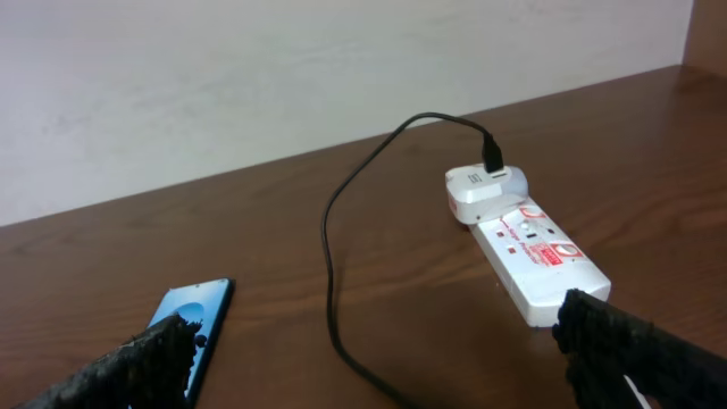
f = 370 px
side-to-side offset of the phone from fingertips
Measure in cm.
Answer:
15.4 cm to the left
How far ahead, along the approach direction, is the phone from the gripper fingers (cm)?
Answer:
20.4 cm
